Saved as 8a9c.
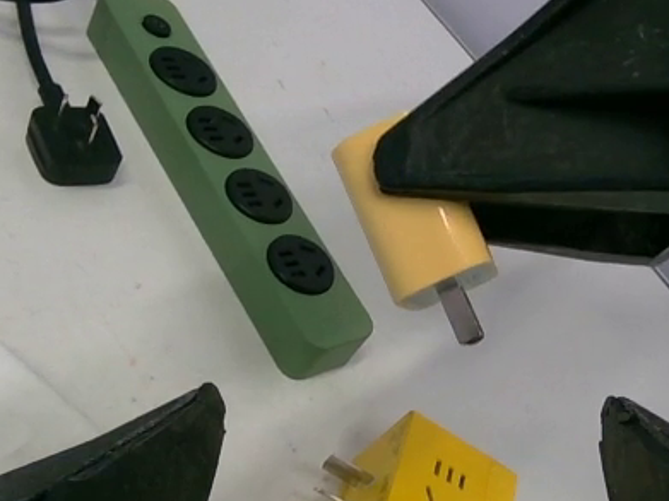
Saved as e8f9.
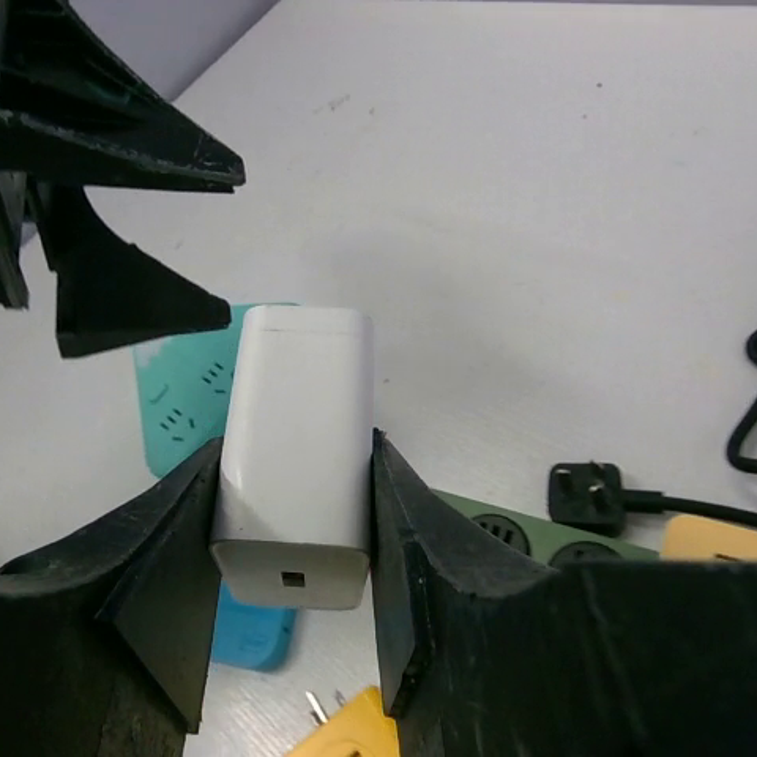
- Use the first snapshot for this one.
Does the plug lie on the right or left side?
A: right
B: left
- B
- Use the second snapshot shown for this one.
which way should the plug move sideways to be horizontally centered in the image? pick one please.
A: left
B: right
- A
